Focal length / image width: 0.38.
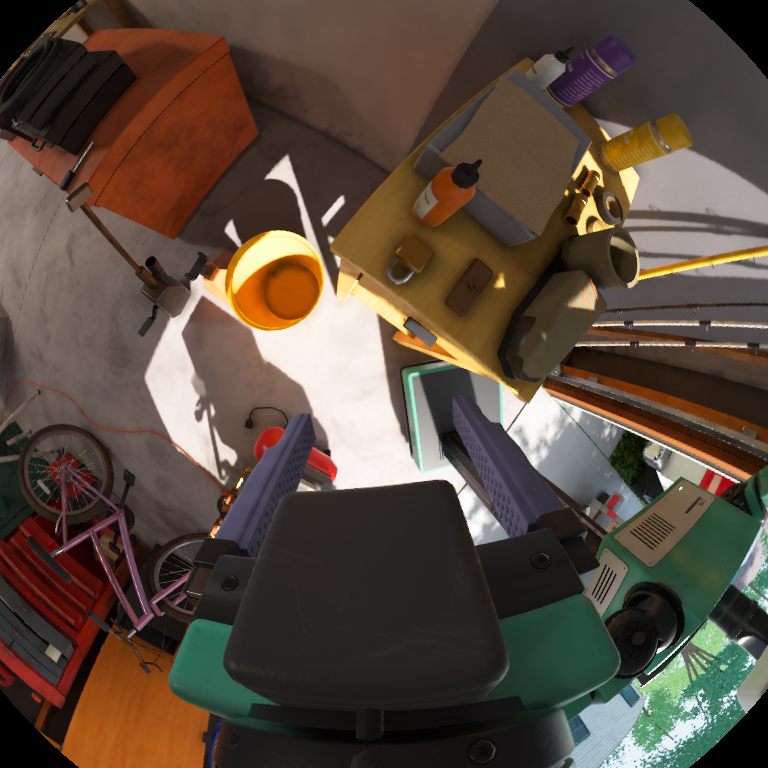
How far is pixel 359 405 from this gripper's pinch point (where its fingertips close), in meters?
1.17

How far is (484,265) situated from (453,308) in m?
0.07

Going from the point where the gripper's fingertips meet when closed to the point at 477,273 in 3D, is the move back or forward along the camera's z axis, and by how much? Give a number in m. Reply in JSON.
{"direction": "forward", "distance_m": 0.180}

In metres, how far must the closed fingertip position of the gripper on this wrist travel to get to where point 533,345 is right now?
0.26

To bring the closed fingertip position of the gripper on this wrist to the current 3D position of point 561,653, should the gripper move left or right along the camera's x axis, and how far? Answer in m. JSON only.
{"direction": "right", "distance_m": 0.029}

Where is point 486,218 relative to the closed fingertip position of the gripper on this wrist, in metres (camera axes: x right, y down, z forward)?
(0.132, -0.231, 0.153)

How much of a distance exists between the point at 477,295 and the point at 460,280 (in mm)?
30

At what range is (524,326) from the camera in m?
0.34

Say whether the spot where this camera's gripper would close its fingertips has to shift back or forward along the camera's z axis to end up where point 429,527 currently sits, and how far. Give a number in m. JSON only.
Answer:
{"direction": "back", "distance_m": 0.130}

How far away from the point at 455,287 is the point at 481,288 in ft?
0.12

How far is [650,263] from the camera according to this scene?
56.7 cm

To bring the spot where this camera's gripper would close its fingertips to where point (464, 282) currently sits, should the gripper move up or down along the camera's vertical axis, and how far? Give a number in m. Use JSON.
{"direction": "up", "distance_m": 0.147}

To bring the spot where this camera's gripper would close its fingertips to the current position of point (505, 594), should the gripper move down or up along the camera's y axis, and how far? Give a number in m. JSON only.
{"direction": "down", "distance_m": 0.020}

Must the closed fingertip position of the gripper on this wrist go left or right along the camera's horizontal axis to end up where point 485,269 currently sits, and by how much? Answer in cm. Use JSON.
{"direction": "right", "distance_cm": 13.2}

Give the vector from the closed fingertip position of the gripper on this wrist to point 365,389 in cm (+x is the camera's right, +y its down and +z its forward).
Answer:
(-8.2, 0.5, 114.7)

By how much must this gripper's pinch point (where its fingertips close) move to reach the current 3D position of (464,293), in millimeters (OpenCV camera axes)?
(102, -133, 183)

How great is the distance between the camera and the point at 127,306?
102.3 cm

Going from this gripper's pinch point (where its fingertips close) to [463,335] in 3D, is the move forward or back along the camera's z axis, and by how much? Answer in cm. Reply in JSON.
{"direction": "forward", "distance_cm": 20.5}

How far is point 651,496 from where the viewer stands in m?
1.55

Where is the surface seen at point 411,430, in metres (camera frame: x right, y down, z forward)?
(0.114, 0.192, 1.206)
